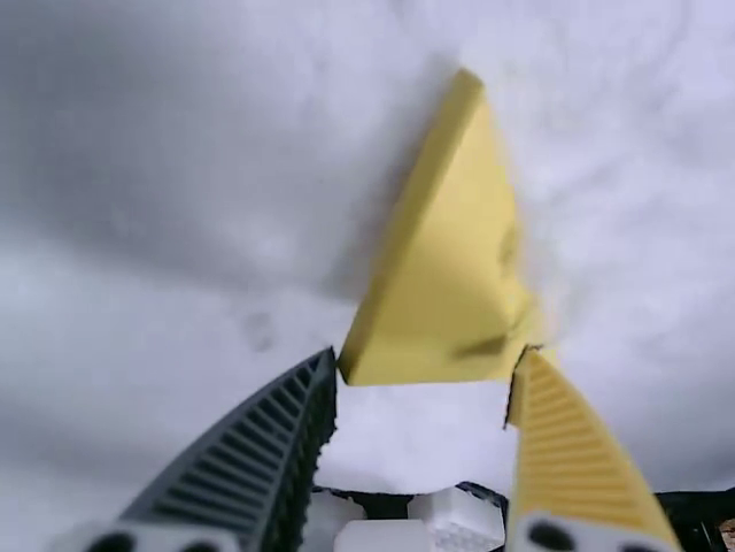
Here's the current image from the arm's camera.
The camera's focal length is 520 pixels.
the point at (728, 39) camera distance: 9 cm.
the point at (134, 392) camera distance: 17 cm.
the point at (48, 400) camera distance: 17 cm.
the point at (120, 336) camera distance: 14 cm.
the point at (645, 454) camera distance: 21 cm.
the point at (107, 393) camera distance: 17 cm.
